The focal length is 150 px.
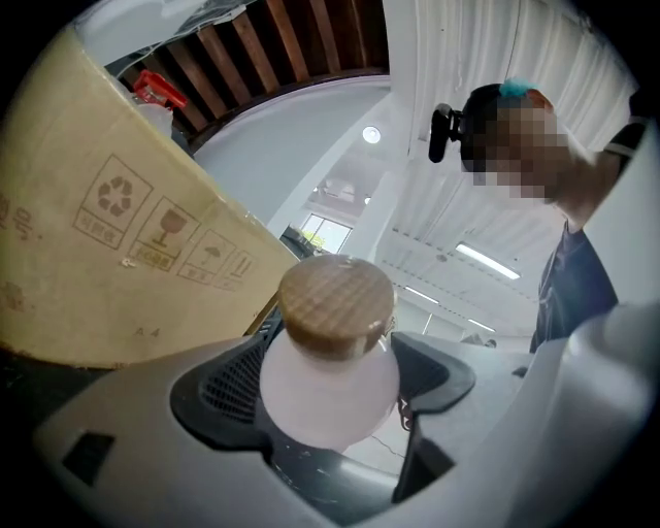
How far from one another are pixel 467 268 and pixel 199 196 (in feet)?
12.809

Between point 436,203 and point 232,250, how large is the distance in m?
2.497

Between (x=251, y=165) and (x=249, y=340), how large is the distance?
906 millimetres

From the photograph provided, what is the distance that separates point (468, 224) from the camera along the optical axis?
5.878ft

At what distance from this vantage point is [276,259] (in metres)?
0.296

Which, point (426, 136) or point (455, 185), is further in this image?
point (455, 185)

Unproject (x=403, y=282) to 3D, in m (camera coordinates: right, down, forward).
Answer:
(2.351, 0.675, 4.633)

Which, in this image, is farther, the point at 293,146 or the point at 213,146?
the point at 213,146

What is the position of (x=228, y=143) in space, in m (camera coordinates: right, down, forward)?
(-0.841, -0.975, 0.971)

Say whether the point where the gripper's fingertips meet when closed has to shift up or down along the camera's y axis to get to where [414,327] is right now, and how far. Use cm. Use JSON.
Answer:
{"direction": "down", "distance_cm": 216.4}

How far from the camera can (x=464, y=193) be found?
1.460 meters

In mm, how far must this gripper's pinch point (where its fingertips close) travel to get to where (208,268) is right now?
184

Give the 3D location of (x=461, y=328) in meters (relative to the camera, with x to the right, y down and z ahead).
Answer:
(4.519, 2.325, 4.133)

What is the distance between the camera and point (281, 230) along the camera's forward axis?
1.920ft

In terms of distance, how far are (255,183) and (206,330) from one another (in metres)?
0.641

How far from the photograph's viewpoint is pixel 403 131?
3.545 feet

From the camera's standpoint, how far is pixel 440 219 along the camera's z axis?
2082 mm

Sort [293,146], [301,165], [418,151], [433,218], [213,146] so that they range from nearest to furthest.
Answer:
1. [301,165]
2. [293,146]
3. [213,146]
4. [418,151]
5. [433,218]

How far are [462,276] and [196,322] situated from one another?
4.316 metres

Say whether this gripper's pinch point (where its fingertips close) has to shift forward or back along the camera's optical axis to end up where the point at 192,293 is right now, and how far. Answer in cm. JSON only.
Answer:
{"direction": "forward", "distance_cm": 5.6}

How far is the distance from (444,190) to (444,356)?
7.562ft

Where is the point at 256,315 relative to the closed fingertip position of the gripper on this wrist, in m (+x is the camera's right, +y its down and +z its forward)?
(-0.186, 0.078, 0.235)

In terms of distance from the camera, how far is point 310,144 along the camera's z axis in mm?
648

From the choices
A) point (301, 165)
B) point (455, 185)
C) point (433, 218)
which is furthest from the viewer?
point (433, 218)

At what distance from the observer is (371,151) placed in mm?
2774

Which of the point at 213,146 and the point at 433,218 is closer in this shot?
the point at 213,146

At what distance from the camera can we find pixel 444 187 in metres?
1.578
